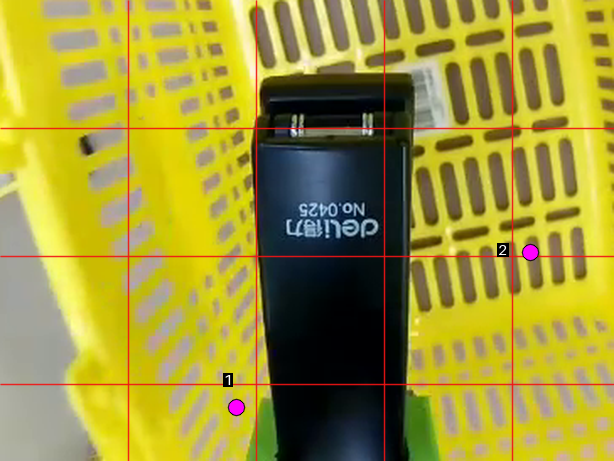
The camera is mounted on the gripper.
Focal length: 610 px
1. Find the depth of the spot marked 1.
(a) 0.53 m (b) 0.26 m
(b) 0.26 m
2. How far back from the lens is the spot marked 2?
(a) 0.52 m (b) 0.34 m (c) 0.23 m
(b) 0.34 m
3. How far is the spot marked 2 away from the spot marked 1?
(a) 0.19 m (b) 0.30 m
(a) 0.19 m
